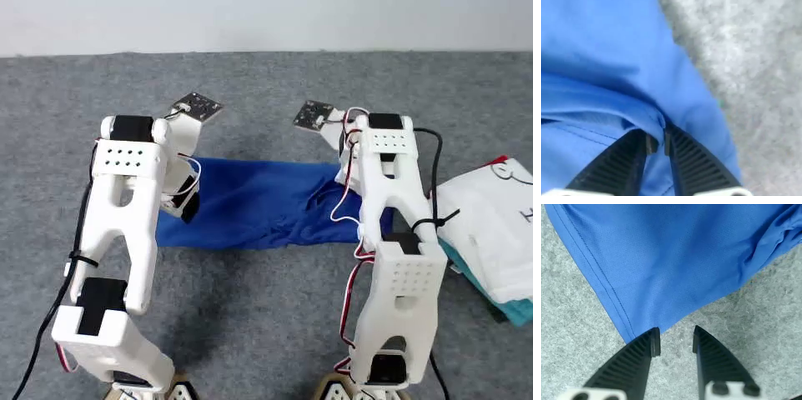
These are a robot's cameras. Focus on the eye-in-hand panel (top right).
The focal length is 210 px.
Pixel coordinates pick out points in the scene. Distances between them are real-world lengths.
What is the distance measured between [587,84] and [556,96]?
0.053ft

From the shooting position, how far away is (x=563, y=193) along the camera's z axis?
2.88 inches

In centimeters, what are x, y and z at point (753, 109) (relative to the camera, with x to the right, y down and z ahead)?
(5.6, 0.8, 14.5)

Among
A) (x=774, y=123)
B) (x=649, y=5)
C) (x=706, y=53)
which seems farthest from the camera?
(x=774, y=123)

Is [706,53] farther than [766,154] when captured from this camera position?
No

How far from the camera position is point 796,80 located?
0.14m

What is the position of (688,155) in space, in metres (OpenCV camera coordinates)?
(0.008, 0.027, 0.102)

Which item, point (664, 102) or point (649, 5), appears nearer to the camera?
point (649, 5)

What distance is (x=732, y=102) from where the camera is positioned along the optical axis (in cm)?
14.1

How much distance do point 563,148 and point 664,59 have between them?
82 millimetres

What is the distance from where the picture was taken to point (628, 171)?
92 millimetres

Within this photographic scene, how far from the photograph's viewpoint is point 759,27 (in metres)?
0.12

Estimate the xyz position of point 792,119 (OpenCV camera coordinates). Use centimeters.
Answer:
(8.7, 1.5, 15.3)

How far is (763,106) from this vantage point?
0.15 metres

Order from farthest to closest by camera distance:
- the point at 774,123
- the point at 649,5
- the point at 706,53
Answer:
1. the point at 774,123
2. the point at 706,53
3. the point at 649,5

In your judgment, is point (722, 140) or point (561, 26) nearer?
point (561, 26)

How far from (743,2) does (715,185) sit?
0.316 feet

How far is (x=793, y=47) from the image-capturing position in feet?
0.43

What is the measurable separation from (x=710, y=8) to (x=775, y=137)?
104mm

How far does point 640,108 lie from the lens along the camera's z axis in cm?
12.3

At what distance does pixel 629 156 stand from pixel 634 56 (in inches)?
2.02

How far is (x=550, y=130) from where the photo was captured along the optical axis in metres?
0.13

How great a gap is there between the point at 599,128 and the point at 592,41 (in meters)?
0.05
